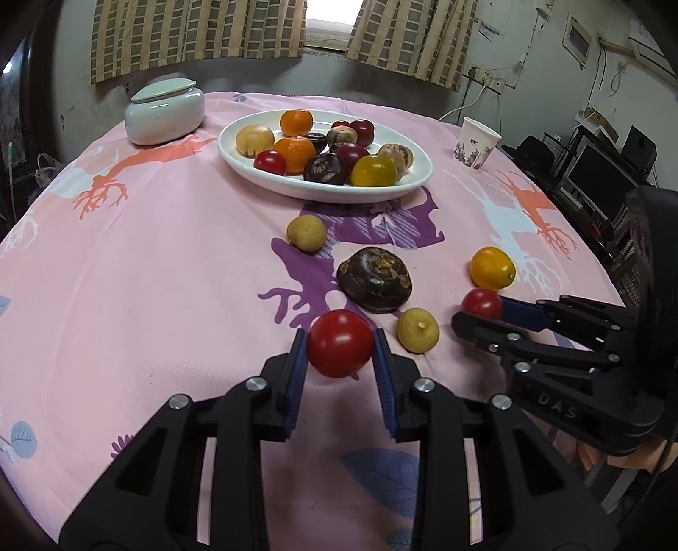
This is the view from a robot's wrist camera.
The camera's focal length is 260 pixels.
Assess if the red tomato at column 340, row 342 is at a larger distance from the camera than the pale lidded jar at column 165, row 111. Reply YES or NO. NO
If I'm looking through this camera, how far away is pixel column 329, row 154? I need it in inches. 9.0 in
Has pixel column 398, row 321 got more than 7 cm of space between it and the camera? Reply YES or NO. YES
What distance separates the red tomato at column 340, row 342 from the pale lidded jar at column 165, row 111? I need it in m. 0.376 m
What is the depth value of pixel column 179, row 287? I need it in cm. 14.9 cm
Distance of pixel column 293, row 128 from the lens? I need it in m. 0.311 m
